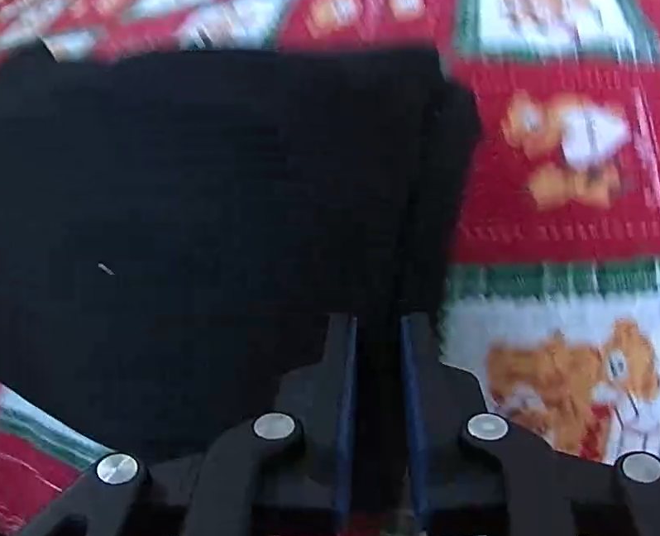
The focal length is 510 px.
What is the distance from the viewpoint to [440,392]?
0.089 meters

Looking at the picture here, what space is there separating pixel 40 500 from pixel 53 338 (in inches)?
2.71

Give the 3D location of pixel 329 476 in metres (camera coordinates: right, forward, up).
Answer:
(-0.001, 0.073, -0.032)

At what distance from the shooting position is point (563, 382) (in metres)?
0.121

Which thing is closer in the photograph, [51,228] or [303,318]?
[303,318]

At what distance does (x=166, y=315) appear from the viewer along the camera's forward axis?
0.501 ft

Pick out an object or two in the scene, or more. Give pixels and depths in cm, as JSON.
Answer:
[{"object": "black pants", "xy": [169, 222], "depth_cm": 16.3}]

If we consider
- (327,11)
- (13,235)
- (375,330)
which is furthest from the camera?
(327,11)

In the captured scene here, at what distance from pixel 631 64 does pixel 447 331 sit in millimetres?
138

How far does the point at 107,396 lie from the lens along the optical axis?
152mm

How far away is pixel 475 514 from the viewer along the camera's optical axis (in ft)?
0.218

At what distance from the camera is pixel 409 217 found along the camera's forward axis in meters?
0.150

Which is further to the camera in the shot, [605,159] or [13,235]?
[13,235]

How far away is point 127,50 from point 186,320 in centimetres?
23.9

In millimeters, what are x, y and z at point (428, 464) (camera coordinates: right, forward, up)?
(14, 74, -31)

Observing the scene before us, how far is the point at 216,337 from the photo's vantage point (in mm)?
146

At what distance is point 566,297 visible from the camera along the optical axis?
0.435 ft

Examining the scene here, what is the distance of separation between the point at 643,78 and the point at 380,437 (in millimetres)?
167
